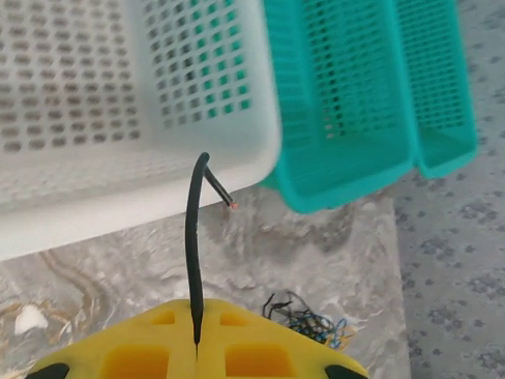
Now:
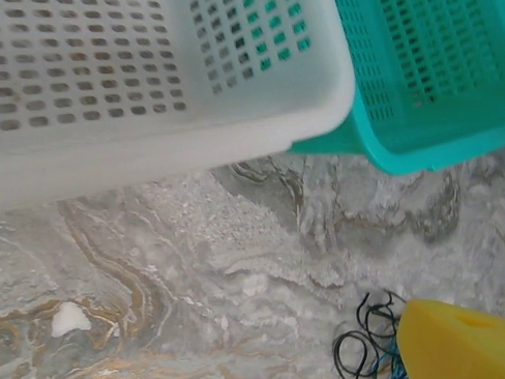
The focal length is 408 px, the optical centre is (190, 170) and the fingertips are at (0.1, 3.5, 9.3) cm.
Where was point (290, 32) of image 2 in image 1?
[235, 92]
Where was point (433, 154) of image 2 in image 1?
[333, 194]
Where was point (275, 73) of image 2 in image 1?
[220, 122]
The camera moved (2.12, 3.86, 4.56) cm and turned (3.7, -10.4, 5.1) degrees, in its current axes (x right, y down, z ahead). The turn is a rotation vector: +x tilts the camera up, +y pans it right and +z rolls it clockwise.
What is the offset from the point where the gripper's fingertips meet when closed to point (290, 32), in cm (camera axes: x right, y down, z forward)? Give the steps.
Same point in image 1: (235, 92)
Lens distortion: small
With the camera's turn undone = (235, 92) rotated by (-3.7, 10.4, -5.1) degrees = (305, 110)
Disparity in y = 110 - 32 = 78 px
Pixels from centre = 110 - 170 = -60 px
Depth = (focal length * move down - pixels from centre * move ahead) / disparity = (408 * 3.86 - (-60) * 4.56) / 78 = (1574.88 - (-273.6)) / 78 = 1848.48 / 78 = 23.7 cm
Right of the camera = (x - centre x) * depth / focal length = (290 - 190) * 23.7 / 408 = 5.8 cm
Down from the camera = (y - centre y) * depth / focal length = (32 - 170) * 23.7 / 408 = -8.0 cm
From the fingertips = (right, down, depth) - fingertips = (5.8, -8.0, 23.7) - (0.1, 3.5, 9.3) = (5.7, -11.5, 14.4) cm
Between the fingers? no
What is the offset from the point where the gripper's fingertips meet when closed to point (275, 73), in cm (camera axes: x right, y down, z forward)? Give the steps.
Same point in image 1: (220, 122)
Lens distortion: small
With the camera's turn undone = (220, 122) rotated by (-3.7, 10.4, -5.1) degrees = (292, 142)
Disparity in y = 142 - 73 = 69 px
Pixels from centre = 142 - 170 = -28 px
Depth = (focal length * move down - pixels from centre * move ahead) / disparity = (408 * 3.86 - (-28) * 4.56) / 69 = (1574.88 - (-127.68)) / 69 = 1702.56 / 69 = 24.7 cm
Right of the camera = (x - centre x) * depth / focal length = (275 - 190) * 24.7 / 408 = 5.1 cm
Down from the camera = (y - centre y) * depth / focal length = (73 - 170) * 24.7 / 408 = -5.9 cm
From the fingertips = (right, down, depth) - fingertips = (5.1, -5.9, 24.7) - (0.1, 3.5, 9.3) = (5.0, -9.4, 15.4) cm
Between the fingers? no
